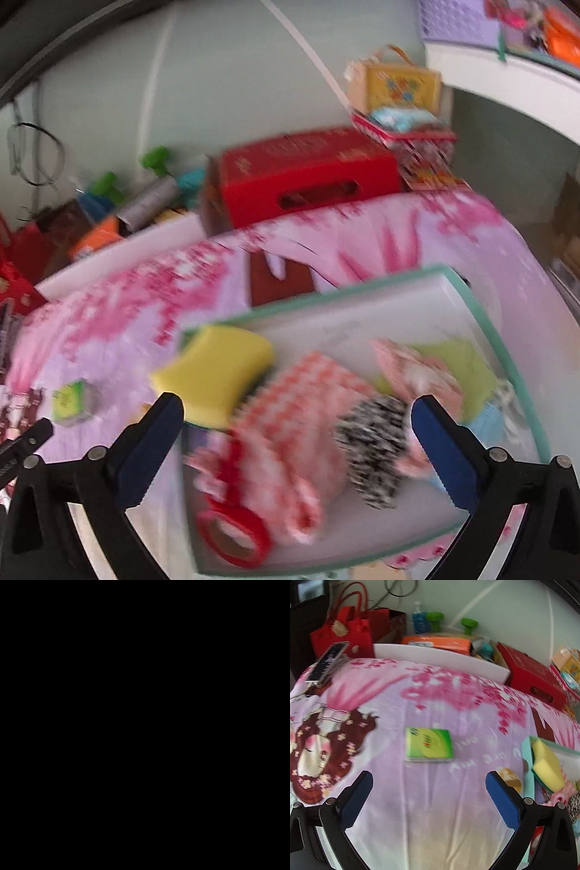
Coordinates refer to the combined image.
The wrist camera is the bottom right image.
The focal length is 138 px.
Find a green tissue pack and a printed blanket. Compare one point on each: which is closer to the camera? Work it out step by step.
Green tissue pack: at (429, 745), depth ≈ 18.8 cm
Printed blanket: at (384, 705), depth ≈ 24.4 cm
Comparison: 18.8 < 24.4
Answer: green tissue pack
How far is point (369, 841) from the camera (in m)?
0.13
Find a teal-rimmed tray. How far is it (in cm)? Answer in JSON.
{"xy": [526, 758], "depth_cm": 20.0}
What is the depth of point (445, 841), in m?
0.14
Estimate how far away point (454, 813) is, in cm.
16.1
